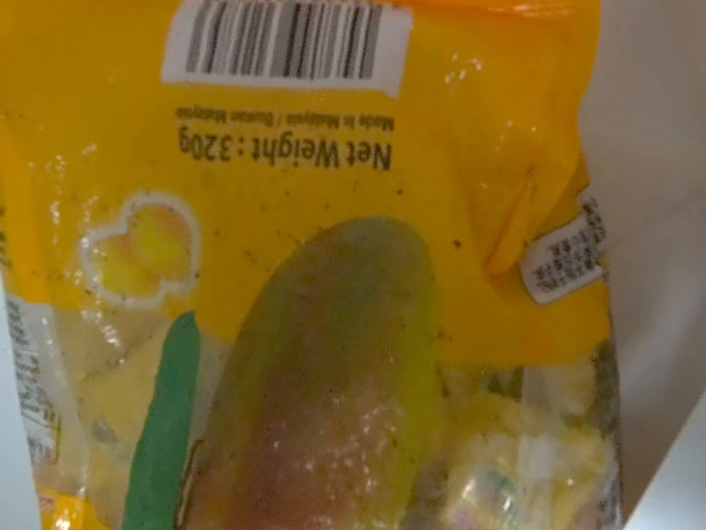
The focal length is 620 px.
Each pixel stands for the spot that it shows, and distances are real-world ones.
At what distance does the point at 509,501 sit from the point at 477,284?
0.132 ft

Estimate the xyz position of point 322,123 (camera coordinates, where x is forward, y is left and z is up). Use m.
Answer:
(0.115, 0.006, 0.025)

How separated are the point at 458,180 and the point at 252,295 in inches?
1.78

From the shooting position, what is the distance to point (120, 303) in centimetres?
12.9

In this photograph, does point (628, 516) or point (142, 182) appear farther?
point (628, 516)

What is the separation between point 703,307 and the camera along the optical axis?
15.0cm

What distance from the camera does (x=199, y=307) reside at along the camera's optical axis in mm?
126

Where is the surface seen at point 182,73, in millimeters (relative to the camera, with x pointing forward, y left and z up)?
(117, 32, 34)

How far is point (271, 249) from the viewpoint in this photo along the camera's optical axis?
0.401ft

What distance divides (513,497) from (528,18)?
0.085m

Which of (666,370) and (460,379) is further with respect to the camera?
(666,370)

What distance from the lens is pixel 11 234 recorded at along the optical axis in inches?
5.15

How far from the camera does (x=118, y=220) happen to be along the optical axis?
0.410ft

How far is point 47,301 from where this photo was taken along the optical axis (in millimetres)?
133

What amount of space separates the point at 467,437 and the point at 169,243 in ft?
0.222

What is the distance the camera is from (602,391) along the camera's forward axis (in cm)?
12.3

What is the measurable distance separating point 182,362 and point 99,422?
23mm

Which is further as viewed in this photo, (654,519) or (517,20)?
(654,519)

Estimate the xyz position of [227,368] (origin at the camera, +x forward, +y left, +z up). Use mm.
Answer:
(127, 24, -18)

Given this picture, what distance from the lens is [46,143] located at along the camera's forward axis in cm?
12.4

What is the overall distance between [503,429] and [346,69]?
71 mm
